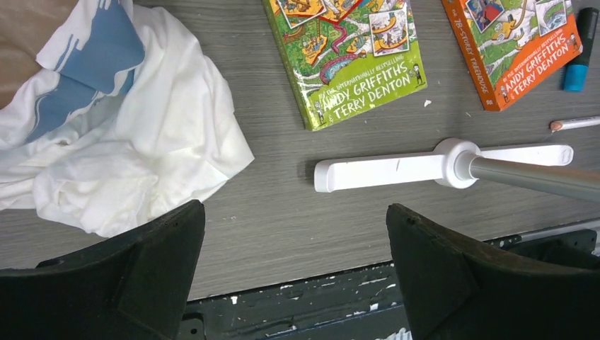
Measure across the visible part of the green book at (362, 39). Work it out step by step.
Real size ≈ 13.3 cm
Edges: (285, 67), (413, 22)
Size in pixels = √((413 − 285)² + (67 − 22)²) = 136 px
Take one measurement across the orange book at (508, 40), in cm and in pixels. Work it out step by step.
Real size ≈ 14.0 cm
Edges: (464, 58), (573, 15)
Size in pixels = √((573 − 464)² + (58 − 15)²) = 117 px
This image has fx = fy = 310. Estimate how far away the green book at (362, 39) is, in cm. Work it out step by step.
Depth = focal length × real size / size in pixels = 310 × 13.3 / 136 = 30.3 cm
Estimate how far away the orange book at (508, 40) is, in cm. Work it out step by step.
Depth = focal length × real size / size in pixels = 310 × 14.0 / 117 = 37.1 cm
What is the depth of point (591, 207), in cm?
48.7
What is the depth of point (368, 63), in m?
0.29
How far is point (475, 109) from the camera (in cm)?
37.7
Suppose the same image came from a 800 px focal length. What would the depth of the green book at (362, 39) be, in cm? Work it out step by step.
Depth = focal length × real size / size in pixels = 800 × 13.3 / 136 = 78.2 cm
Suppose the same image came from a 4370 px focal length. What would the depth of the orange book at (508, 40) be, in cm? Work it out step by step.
Depth = focal length × real size / size in pixels = 4370 × 14.0 / 117 = 522.9 cm
